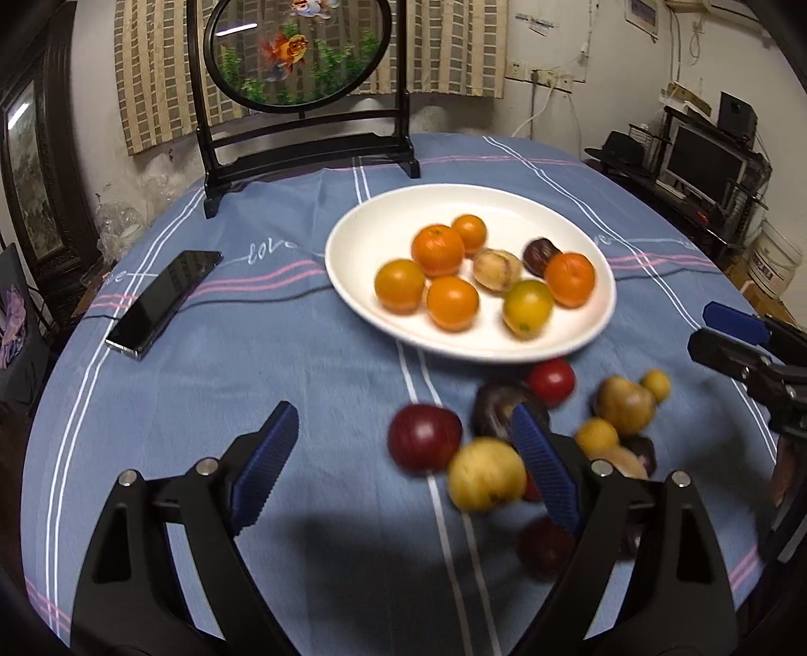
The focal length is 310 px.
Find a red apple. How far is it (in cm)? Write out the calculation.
Position in the image: (424, 438)
Opposite edges: (387, 439), (461, 439)
Size in the image = 461 − 387 = 74 px
True size ≈ 3.6 cm
Distance from the camera = focal length × true size / size in the image = 310 × 3.6 / 74 = 15.1 cm
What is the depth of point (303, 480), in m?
0.15
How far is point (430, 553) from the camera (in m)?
0.12
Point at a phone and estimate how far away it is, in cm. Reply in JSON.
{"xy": [164, 303], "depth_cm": 24.2}
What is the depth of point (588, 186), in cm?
43.9
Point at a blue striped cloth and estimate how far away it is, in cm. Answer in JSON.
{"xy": [227, 364], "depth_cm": 20.3}
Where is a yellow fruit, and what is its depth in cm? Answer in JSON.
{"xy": [485, 475], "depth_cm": 12.2}
